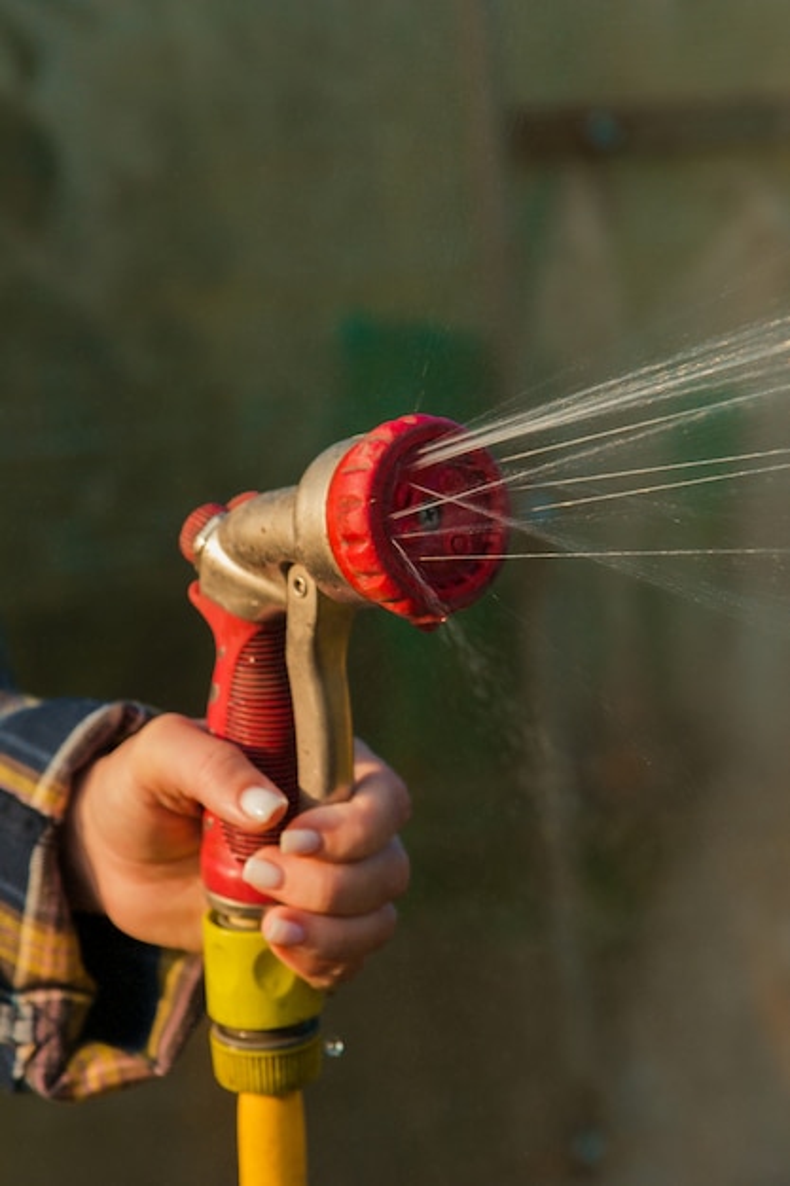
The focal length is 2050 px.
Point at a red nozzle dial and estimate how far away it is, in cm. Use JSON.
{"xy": [417, 518], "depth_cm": 52.0}
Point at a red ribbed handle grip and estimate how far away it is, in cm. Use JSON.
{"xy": [251, 730], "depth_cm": 60.7}
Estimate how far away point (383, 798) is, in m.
0.61
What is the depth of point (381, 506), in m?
0.52
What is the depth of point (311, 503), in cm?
53.8
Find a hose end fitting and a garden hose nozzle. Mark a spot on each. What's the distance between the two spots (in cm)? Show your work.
Hose end fitting: pixel (258, 1012), depth: about 60.1 cm
Garden hose nozzle: pixel (296, 677), depth: about 57.8 cm
Offset across the image: about 10.0 cm
Depth offset = 60.1 - 57.8 = 2.3 cm
Distance = sqrt(offset across the image^2 + depth offset^2) = sqrt(10.0^2 + 2.3^2) = 10.3 cm
